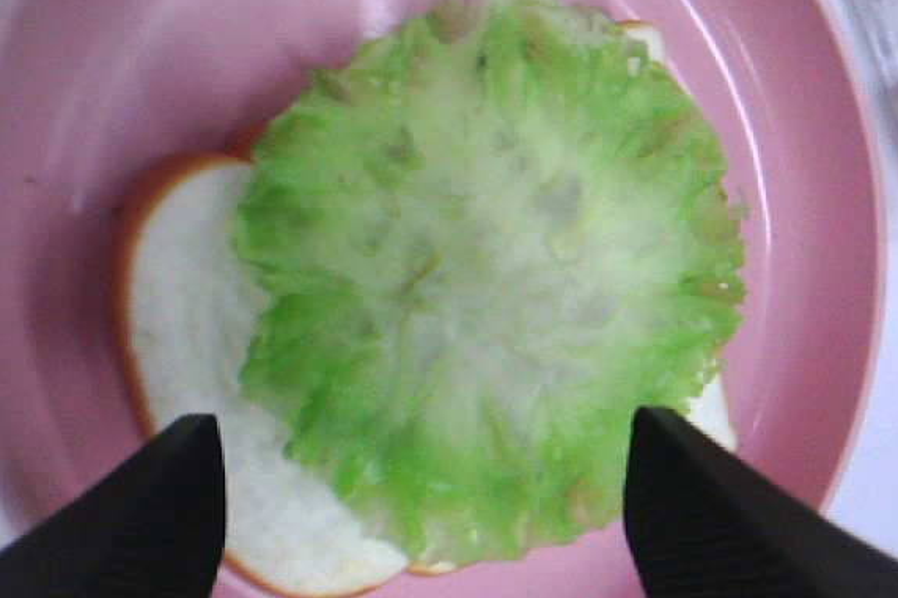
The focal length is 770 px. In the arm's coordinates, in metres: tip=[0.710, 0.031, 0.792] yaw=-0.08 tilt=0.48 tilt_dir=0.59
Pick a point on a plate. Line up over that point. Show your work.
Plate: pixel (148, 36)
Where the gripper would land: (358, 415)
Error right in the image ≈ -0.036 m
Error up in the image ≈ 0.071 m
Image right, in the arm's axes = (cos(yaw), sin(yaw)) = (cos(-0.08), sin(-0.08)) = (0.997, -0.080)
Image up, in the arm's axes = (-sin(yaw), cos(yaw)) = (0.080, 0.997)
Move = error right × image right + error up × image up = -0.036 × (0.997, -0.080) + 0.071 × (0.080, 0.997) = (-0.030, 0.074) m
Goal = tip + move = (0.710, 0.031) + (-0.030, 0.074) = (0.680, 0.105) m
Distance to move = √((-0.030)² + 0.074²) = 0.080 m
Lined up to begin with (within 0.02 m)? 0.080 ≥ 0.02, so no
